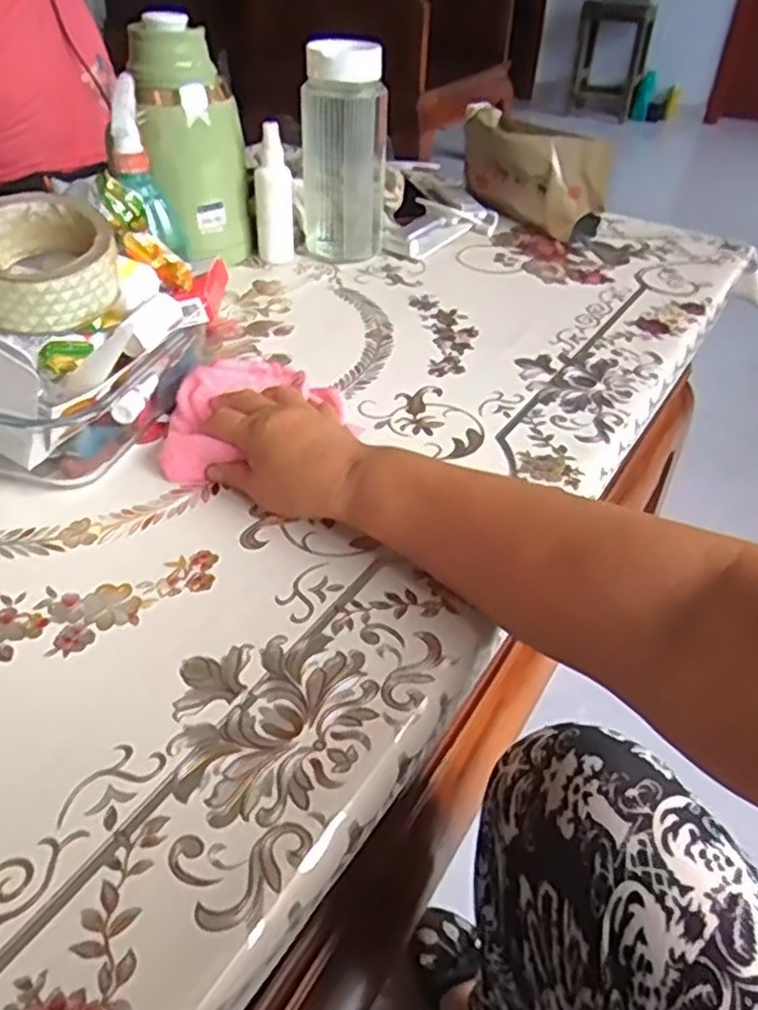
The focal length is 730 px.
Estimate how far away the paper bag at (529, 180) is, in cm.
91.6
